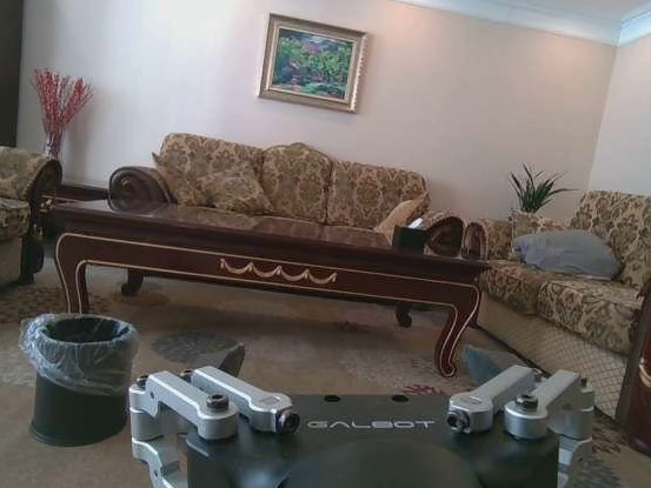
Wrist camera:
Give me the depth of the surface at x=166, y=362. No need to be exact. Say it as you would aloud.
One hundred sixty-nine centimetres.
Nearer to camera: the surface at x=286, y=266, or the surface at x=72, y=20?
The surface at x=286, y=266.
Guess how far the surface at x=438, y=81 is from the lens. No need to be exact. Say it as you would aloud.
Three hundred eighty-four centimetres.
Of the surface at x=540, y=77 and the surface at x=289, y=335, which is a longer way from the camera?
The surface at x=540, y=77.
